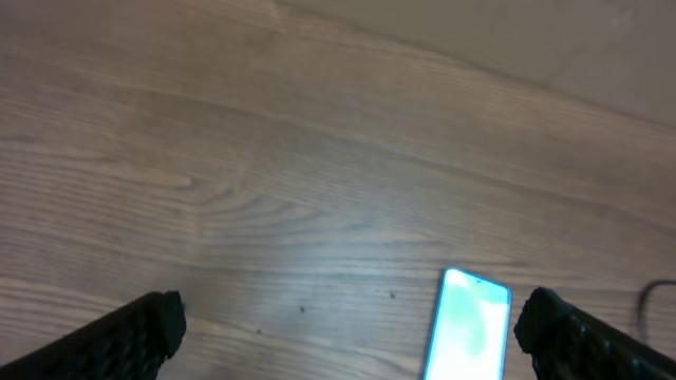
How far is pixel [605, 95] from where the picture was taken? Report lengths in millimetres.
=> 472 mm
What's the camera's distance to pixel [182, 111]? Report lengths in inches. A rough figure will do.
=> 14 in
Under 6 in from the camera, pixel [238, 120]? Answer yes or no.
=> No
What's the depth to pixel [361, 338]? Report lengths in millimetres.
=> 324 mm
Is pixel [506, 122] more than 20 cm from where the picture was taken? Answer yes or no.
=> Yes
